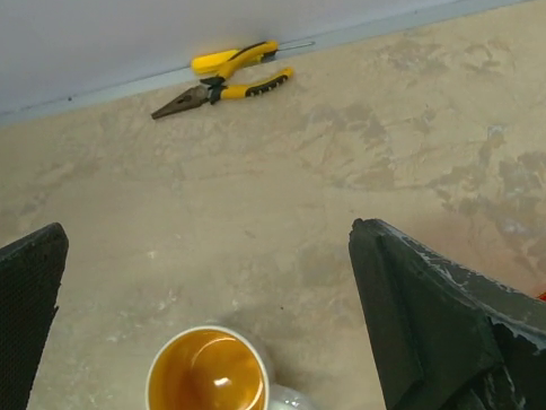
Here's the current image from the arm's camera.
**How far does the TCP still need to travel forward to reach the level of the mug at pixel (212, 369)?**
About 6.5 centimeters.

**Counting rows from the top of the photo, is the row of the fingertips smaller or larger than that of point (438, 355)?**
Smaller.

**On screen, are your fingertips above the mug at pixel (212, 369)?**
Yes.

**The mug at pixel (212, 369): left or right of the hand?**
Left.

